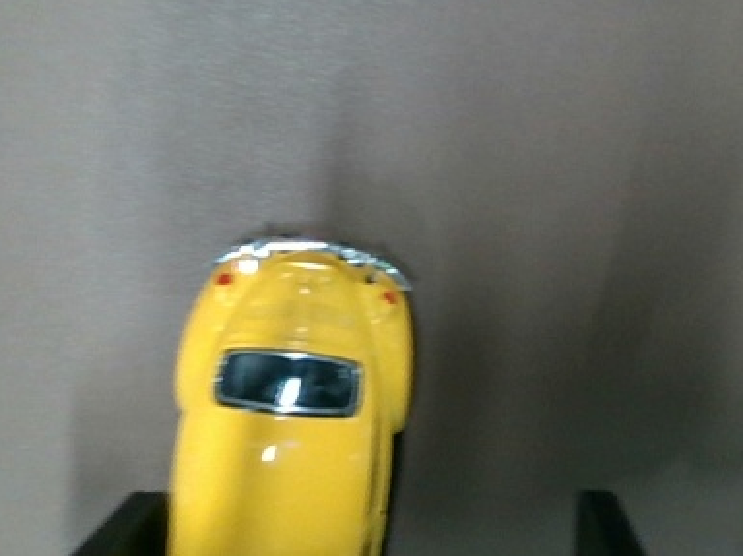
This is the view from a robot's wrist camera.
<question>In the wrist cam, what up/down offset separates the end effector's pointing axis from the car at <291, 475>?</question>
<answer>2.2 centimeters up in the tool frame.</answer>
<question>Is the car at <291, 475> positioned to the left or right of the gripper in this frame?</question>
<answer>For the car at <291, 475>, it's left.</answer>
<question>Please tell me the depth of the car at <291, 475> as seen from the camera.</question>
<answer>13.1 centimeters.</answer>
